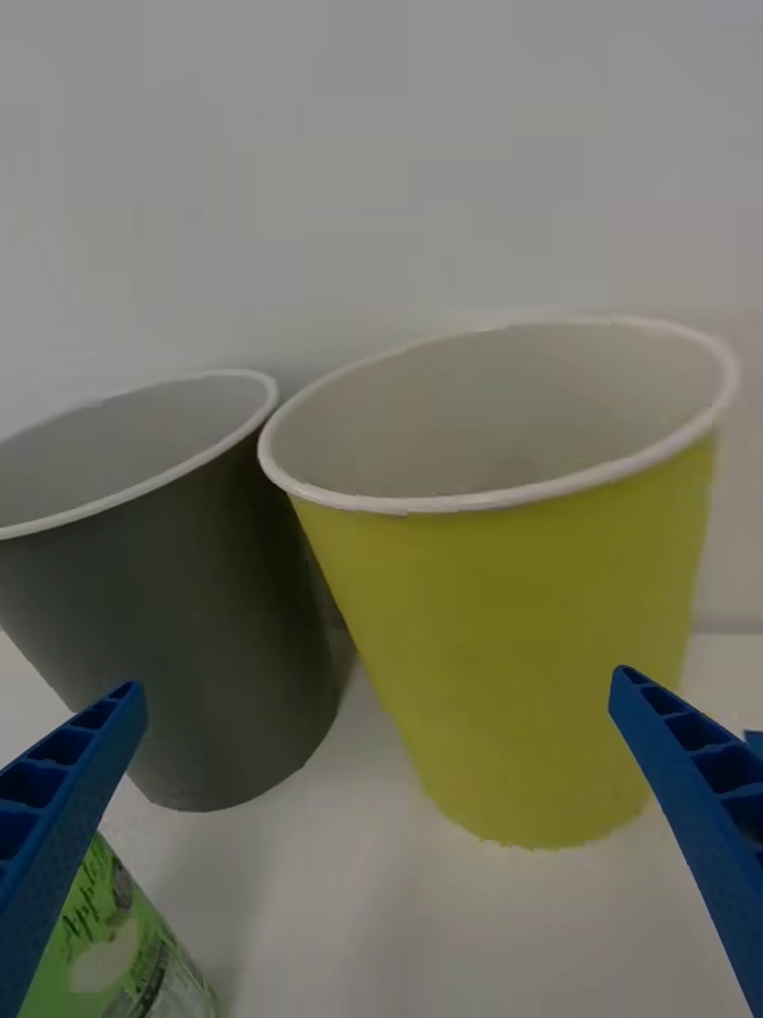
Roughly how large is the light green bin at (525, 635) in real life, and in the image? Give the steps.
Physical size ≈ 27.3 cm
Opposite edges: (426, 792), (515, 325)
Size in pixels = sqrt((515 - 426)^2 + (792 - 325)^2) = 475 px
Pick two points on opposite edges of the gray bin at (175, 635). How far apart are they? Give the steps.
Physical size ≈ 28.3 cm
Opposite edges: (108, 399), (224, 807)
Size in pixels = sqrt((224 - 108)^2 + (807 - 399)^2) = 424 px
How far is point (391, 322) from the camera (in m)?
0.38
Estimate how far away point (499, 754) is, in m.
0.28
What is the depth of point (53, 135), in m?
0.38
